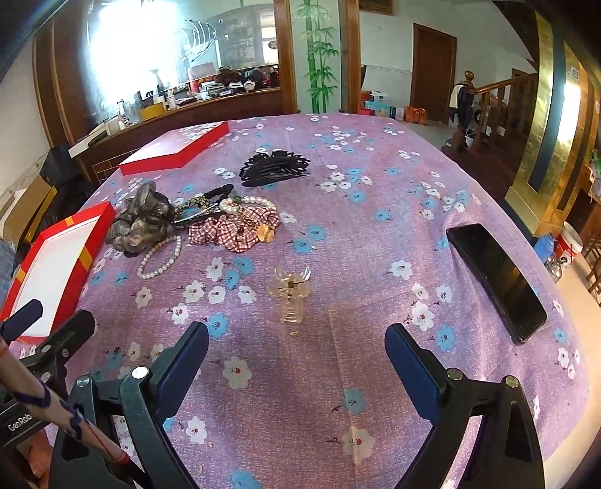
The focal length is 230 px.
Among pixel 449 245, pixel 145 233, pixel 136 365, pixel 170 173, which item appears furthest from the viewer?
pixel 170 173

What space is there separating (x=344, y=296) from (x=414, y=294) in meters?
0.068

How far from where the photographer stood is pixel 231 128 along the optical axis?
1.928 feet

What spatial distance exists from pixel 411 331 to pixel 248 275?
0.163 m

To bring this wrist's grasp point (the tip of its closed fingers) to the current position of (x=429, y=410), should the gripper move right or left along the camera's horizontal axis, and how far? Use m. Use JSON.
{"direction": "right", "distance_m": 0.047}

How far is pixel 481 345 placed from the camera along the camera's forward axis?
14.6 centimetres

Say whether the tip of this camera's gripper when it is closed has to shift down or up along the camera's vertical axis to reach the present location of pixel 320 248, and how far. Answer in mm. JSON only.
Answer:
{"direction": "up", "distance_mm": 48}

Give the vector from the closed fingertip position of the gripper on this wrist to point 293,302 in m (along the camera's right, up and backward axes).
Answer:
(-0.004, -0.001, -0.072)

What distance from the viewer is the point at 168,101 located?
0.671 m

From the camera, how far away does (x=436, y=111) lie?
313.3cm

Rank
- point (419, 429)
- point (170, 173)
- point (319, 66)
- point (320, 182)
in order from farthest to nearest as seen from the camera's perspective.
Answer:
point (319, 66) → point (170, 173) → point (320, 182) → point (419, 429)

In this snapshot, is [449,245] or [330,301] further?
[449,245]

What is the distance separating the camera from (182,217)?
294mm

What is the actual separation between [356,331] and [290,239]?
126mm

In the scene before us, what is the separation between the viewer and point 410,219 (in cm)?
25.7

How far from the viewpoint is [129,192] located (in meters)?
0.422

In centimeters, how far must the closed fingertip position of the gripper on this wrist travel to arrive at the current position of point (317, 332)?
6.0

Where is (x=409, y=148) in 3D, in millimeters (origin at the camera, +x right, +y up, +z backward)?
(236, 234, -403)

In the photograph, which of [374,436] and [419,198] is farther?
[419,198]

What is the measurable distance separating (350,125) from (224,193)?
15.51 inches

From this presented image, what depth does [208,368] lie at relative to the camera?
16.8 cm

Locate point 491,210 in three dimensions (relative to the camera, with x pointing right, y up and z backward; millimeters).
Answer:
(293, 74, -250)

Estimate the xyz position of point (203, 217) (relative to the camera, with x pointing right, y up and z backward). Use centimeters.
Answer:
(-11.4, 5.2, -26.2)

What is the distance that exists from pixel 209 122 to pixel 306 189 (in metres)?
0.706

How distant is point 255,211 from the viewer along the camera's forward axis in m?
0.259

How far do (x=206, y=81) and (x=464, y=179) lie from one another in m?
1.041

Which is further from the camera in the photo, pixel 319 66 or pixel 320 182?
pixel 319 66
